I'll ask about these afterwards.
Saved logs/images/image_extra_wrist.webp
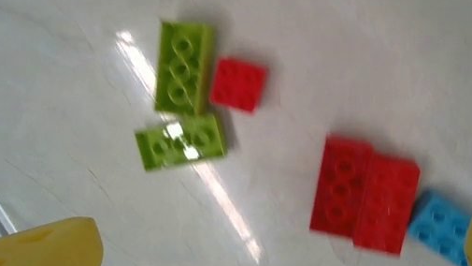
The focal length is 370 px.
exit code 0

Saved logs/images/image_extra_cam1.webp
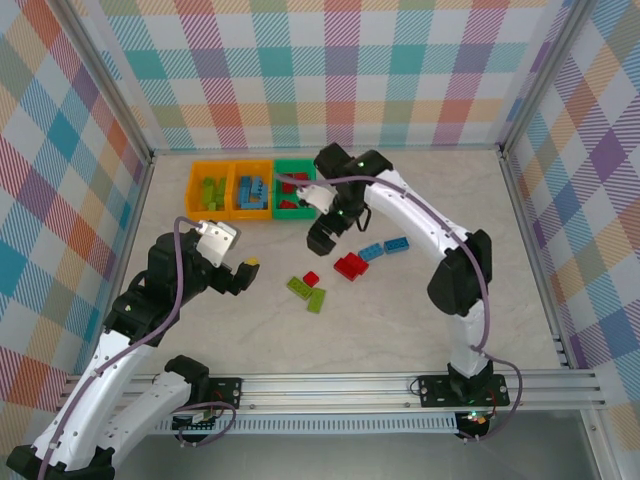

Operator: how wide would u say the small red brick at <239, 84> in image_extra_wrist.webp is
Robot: 3.4 cm
